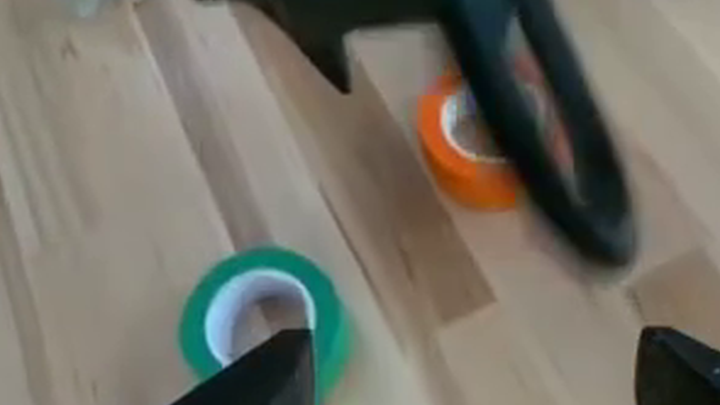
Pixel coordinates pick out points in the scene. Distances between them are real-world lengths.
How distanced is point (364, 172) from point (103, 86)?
0.472ft

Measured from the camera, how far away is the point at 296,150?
1.199ft

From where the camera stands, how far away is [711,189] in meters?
0.321

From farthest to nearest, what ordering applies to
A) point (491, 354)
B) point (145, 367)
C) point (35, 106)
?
point (35, 106), point (145, 367), point (491, 354)

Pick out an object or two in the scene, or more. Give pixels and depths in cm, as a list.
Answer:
- green roll (262, 313): 33.1 cm

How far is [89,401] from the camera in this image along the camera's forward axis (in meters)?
0.329

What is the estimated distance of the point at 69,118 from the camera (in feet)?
1.297

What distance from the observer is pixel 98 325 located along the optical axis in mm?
344

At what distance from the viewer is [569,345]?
11.94 inches

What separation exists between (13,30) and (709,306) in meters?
0.368

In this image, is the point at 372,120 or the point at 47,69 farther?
the point at 47,69

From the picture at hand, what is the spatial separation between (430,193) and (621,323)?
9.7 cm

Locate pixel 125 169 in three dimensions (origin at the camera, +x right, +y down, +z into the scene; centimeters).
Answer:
(-10.9, -1.5, 37.7)

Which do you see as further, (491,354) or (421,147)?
(421,147)

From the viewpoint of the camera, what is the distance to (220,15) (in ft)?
1.340

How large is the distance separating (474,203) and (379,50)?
96 mm

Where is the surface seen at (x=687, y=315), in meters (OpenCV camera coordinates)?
(0.129, 0.045, 0.300)

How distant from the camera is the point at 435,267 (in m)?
0.328
